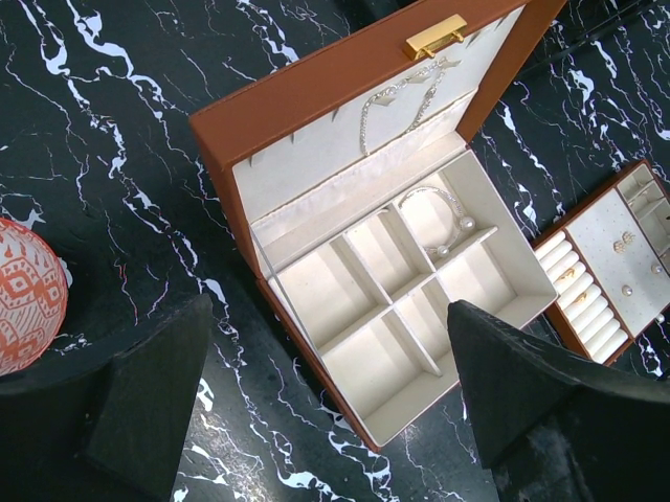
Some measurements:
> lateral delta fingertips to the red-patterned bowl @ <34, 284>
23.9 cm to the left.
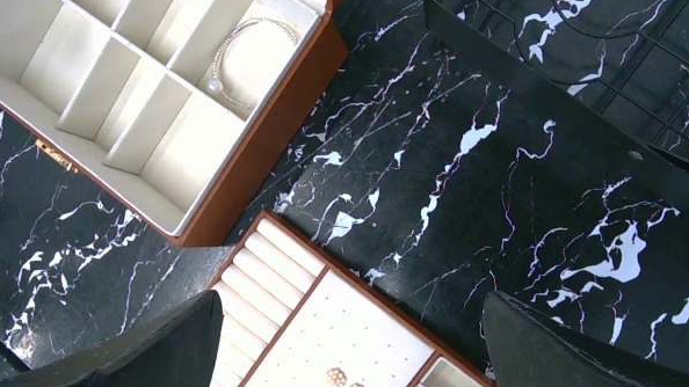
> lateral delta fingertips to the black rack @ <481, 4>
9.0 cm to the right.
